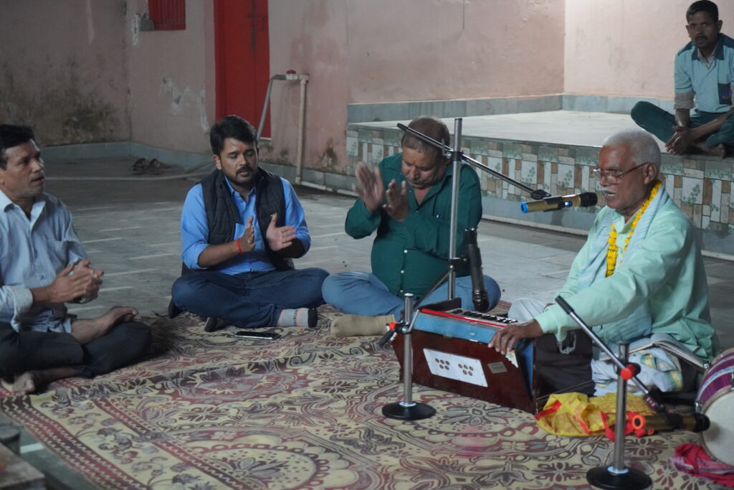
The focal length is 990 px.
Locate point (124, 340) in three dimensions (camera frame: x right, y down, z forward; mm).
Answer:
(-969, 381, 3939)

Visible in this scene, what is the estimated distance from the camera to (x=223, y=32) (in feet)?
33.7

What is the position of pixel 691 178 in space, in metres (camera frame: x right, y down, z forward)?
(2.07, -0.42, 6.28)

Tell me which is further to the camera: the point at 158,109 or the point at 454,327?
the point at 158,109

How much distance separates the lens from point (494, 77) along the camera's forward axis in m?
9.91

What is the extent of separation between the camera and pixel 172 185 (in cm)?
946

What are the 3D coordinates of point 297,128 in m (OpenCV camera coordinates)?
(-0.65, -1.10, 9.30)

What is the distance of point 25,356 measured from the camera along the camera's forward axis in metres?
3.68

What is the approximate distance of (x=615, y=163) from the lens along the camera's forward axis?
10.8ft

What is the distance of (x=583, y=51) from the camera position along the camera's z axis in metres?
10.4

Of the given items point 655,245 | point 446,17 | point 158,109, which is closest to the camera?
point 655,245

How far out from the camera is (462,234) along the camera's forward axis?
4.13 metres

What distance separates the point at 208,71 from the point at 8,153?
6.97 metres

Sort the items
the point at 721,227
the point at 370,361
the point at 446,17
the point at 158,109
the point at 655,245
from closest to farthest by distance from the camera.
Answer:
the point at 655,245 → the point at 370,361 → the point at 721,227 → the point at 446,17 → the point at 158,109

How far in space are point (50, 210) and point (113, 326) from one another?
0.53 meters

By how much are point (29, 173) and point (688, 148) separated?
14.0ft

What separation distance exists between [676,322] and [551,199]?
712mm

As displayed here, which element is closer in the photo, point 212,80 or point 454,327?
point 454,327

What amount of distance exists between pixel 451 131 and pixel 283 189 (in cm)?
386

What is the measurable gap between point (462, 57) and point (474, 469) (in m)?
7.02

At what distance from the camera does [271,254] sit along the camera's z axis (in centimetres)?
465

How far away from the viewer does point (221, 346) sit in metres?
4.31

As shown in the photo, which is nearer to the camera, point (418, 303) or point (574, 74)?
point (418, 303)
